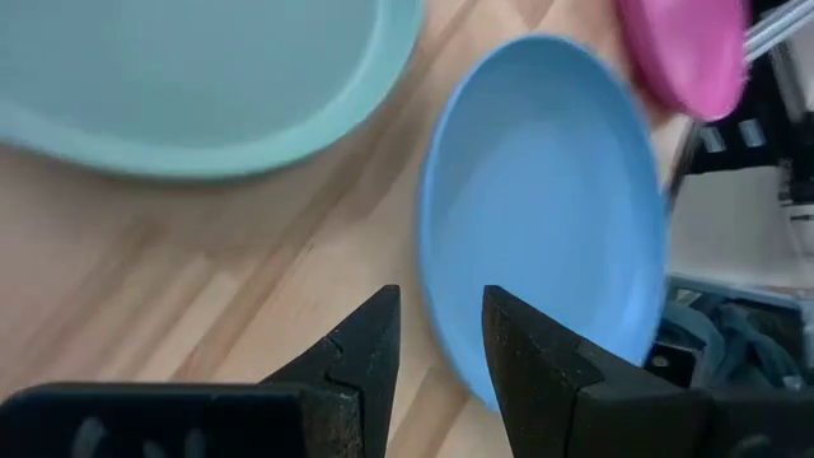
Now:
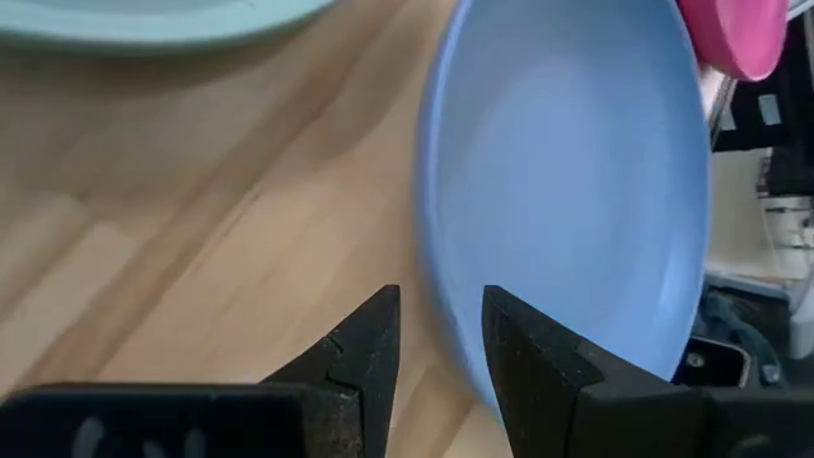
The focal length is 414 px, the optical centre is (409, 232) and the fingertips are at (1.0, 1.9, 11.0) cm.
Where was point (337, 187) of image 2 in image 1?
[363, 237]
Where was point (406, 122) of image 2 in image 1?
[409, 188]
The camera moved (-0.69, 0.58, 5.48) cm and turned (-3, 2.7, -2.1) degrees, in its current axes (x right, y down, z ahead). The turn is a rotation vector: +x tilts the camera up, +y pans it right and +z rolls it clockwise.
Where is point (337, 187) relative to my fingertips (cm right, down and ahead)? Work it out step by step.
In image 1: (363, 237)
Lens distortion: small
Corrected for the turn = (363, 237) rotated by (3, -2.7, 2.1) degrees = (343, 213)
Disparity in y = 213 − 187 = 26 px
Pixels from centre = 213 − 232 = -19 px
Depth = (focal length × move down − pixels from centre × move ahead) ÷ disparity = (414 × 0.58 − (-19) × 5.48) ÷ 26 = (240.12 − (-104.12)) ÷ 26 = 344.24 ÷ 26 = 13.2 cm
Right of the camera = (x − centre x) × depth ÷ focal length = (337 − 409) × 13.2 ÷ 414 = -2.3 cm
Down from the camera = (y − centre y) × depth ÷ focal length = (187 − 232) × 13.2 ÷ 414 = -1.4 cm
From the fingertips = (right, down, depth) − fingertips = (-2.3, -1.4, 13.2) − (1.0, 1.9, 11.0) = (-3.3, -3.3, 2.2) cm
Would the fingertips close on that exact spot? no
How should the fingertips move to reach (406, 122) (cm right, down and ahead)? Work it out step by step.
In image 1: (409, 188)
Lens distortion: small
Corrected for the turn = (409, 188) rotated by (3, -2.7, 2.1) degrees = (391, 166)
Disparity in y = 166 − 122 = 44 px
Pixels from centre = 166 − 232 = -66 px
Depth = (focal length × move down − pixels from centre × move ahead) ÷ disparity = (414 × 0.58 − (-66) × 5.48) ÷ 44 = (240.12 − (-361.68)) ÷ 44 = 601.8 ÷ 44 = 13.7 cm
Right of the camera = (x − centre x) × depth ÷ focal length = (406 − 409) × 13.7 ÷ 414 = -0.1 cm
Down from the camera = (y − centre y) × depth ÷ focal length = (122 − 232) × 13.7 ÷ 414 = -3.6 cm
From the fingertips = (right, down, depth) − fingertips = (-0.1, -3.6, 13.7) − (1.0, 1.9, 11.0) = (-1.1, -5.5, 2.7) cm
Would the fingertips close on that exact spot? no
